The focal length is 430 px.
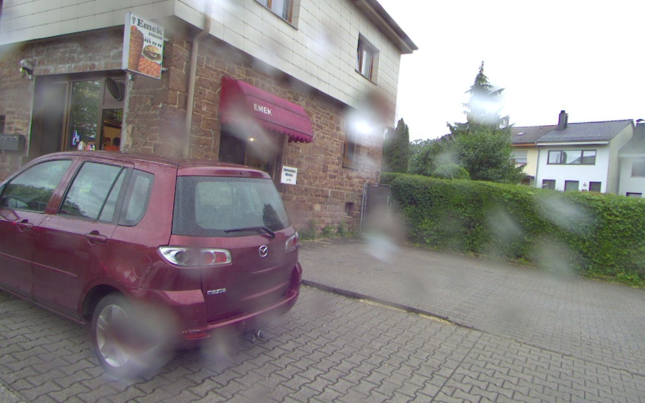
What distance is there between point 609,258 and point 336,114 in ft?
26.4

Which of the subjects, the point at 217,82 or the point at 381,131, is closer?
the point at 217,82

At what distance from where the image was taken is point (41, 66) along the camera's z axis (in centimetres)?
979

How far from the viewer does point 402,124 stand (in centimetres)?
3946

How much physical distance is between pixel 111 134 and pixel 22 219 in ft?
30.3

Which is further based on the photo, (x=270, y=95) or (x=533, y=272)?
(x=533, y=272)

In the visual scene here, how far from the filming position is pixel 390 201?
44.6ft

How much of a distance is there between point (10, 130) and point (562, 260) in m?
14.0

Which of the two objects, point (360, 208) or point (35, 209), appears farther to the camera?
point (360, 208)

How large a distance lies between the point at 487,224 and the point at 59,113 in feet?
36.1

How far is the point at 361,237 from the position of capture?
535 inches

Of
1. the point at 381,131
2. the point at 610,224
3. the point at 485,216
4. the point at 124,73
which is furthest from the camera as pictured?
the point at 381,131

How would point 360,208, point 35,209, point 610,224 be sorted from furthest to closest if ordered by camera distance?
point 360,208 > point 610,224 > point 35,209

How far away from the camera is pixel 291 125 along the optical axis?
30.8 feet

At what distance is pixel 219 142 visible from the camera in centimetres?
862

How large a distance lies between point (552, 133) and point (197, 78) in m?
41.3

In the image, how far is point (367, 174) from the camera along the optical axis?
14.5m

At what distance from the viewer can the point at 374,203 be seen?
13862 millimetres

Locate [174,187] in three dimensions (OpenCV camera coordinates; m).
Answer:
(-1.02, -0.09, 3.02)

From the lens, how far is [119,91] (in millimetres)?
8503

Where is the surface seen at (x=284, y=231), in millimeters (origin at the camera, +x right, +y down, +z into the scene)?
(-319, 246, 3694)

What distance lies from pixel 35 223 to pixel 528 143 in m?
42.6

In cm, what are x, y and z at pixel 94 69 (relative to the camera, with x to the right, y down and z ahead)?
(-452, -254, 872)
